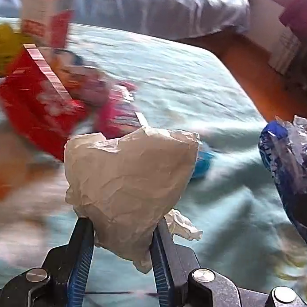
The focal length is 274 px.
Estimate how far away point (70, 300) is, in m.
0.07
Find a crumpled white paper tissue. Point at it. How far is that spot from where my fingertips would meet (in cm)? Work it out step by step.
Where the fingertips would meet: at (117, 226), depth ≈ 13.1 cm
Crumpled white paper tissue: at (132, 179), depth ≈ 10.2 cm
Forward = object depth − fingertip depth = 10.2 − 13.1 = -2.9 cm
Right of the fingertips ≈ 0.5 cm
Down from the fingertips ≈ -2.6 cm
Straight-line distance = √(forward² + right² + down²) = √((-2.9)² + 0.5² + (-2.6)²) = 3.9 cm
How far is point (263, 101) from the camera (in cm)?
150.6
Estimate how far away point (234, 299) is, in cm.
6.4
